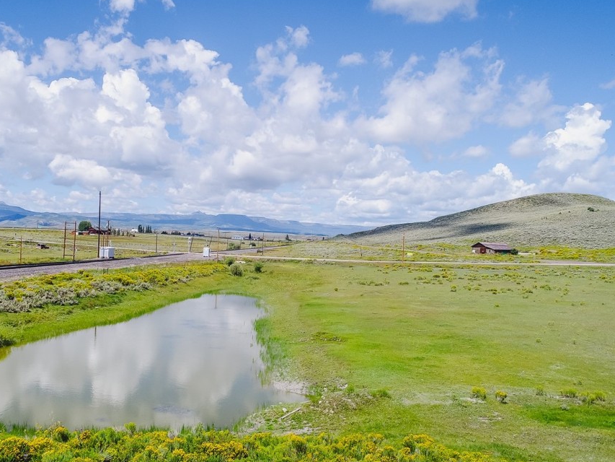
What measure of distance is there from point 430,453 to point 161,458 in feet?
17.8

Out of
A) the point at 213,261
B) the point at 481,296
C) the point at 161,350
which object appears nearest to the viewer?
the point at 161,350

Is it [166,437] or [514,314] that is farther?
[514,314]

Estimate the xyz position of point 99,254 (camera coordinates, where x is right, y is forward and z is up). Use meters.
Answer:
(-30.85, 66.30, -3.49)

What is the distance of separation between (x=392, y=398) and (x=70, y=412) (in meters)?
9.39

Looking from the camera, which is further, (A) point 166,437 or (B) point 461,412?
(B) point 461,412

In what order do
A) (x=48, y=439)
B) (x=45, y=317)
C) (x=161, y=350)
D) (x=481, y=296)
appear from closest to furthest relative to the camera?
(x=48, y=439), (x=161, y=350), (x=45, y=317), (x=481, y=296)

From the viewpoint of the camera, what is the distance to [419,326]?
25308 mm

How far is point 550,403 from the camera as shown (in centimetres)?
1414

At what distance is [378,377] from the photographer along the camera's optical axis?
53.6ft

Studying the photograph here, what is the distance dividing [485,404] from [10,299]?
24.6 metres

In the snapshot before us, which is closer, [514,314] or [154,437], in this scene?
[154,437]

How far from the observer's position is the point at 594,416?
1322 cm

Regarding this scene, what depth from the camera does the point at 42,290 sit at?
28.0 m

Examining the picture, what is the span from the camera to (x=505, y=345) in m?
21.3

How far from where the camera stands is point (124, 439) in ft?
31.7

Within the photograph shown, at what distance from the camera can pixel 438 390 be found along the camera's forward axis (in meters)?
15.1

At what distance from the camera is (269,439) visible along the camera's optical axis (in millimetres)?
10577

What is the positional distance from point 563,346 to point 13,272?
39.4 m

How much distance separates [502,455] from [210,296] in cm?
3344

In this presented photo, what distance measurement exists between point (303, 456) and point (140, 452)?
3.32 meters

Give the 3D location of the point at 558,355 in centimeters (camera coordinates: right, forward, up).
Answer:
(985, 1984, -498)

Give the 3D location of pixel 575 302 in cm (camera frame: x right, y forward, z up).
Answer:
(1889, 3586, -514)
